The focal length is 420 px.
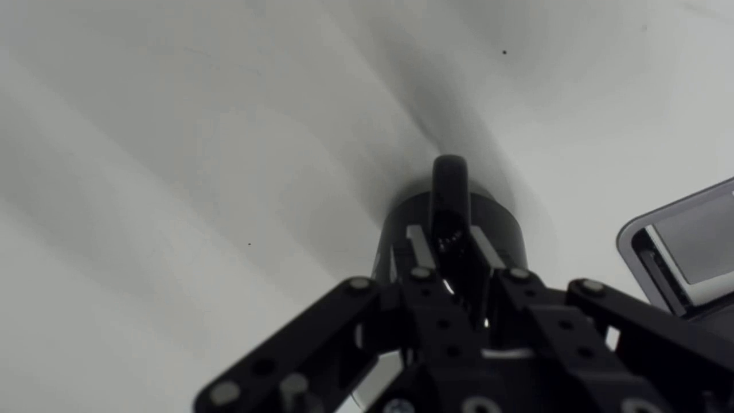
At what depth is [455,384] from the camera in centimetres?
7.8

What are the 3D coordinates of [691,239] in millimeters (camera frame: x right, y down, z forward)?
(196, 20, 254)

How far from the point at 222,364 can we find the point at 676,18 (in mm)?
420

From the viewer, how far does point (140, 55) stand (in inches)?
9.20

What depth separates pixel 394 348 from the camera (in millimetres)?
125

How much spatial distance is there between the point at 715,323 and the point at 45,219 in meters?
0.48

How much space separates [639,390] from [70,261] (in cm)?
39.4

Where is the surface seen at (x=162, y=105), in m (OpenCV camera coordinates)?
(-0.121, -0.060, 0.250)

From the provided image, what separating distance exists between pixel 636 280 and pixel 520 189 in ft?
0.35

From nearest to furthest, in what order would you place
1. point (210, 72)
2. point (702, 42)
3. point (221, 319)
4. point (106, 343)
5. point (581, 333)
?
point (581, 333)
point (702, 42)
point (210, 72)
point (221, 319)
point (106, 343)

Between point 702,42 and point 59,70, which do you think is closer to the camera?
point 702,42

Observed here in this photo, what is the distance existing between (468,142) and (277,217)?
135 mm

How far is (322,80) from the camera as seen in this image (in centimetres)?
22.8

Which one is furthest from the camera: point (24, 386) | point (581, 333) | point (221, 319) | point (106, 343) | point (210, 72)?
point (24, 386)

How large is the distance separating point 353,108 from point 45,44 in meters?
0.18

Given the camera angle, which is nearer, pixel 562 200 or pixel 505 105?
pixel 505 105

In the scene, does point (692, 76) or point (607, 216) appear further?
point (607, 216)

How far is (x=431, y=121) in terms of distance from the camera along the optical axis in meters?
0.23

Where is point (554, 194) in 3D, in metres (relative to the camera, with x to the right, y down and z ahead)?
(0.111, -0.008, 0.249)

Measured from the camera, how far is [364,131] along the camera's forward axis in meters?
0.24

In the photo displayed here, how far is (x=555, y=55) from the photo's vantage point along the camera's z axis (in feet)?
0.67

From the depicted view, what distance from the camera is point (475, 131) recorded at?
0.23 m

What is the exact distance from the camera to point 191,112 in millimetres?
250
